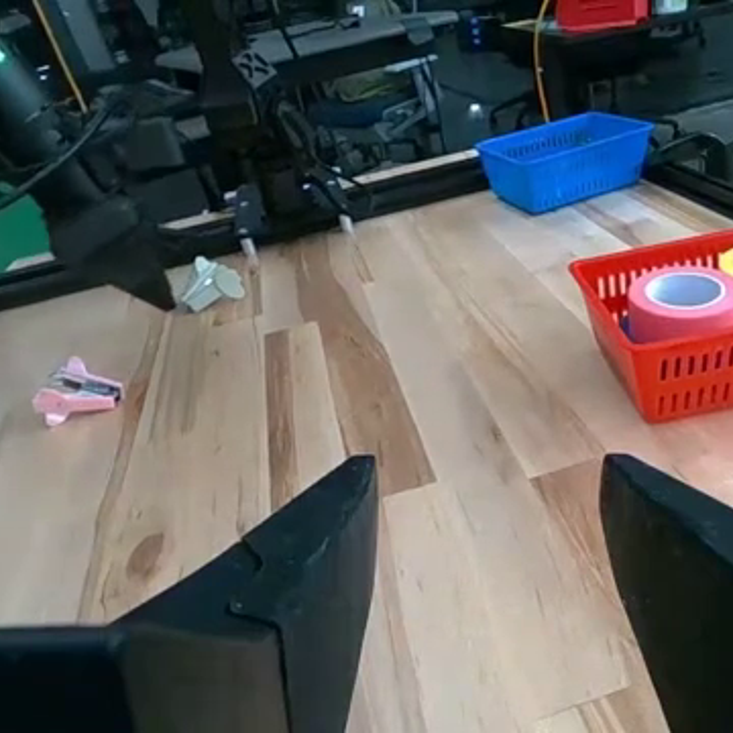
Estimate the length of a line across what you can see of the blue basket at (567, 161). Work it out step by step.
Real size: about 16.3 cm
Edges: (491, 183), (647, 139)
Size in the image = sqrt((647 - 491)^2 + (183 - 139)^2) = 162 px
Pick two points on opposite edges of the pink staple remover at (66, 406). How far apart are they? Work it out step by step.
Real size: about 4.6 cm
Edges: (48, 425), (96, 378)
Size in the image = sqrt((96 - 48)^2 + (425 - 378)^2) = 67 px
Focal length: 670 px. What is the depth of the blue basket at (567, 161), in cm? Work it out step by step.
Distance = focal length * real size / size in the image = 670 * 16.3 / 162 = 67.4 cm
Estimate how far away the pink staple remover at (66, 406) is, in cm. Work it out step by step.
Distance = focal length * real size / size in the image = 670 * 4.6 / 67 = 46.0 cm
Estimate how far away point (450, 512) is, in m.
0.326
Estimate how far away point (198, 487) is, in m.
0.378
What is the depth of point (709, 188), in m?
0.609
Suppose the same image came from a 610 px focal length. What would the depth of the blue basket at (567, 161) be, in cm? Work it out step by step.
Distance = focal length * real size / size in the image = 610 * 16.3 / 162 = 61.4 cm
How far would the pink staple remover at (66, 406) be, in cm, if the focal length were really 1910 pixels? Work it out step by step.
Distance = focal length * real size / size in the image = 1910 * 4.6 / 67 = 131.1 cm
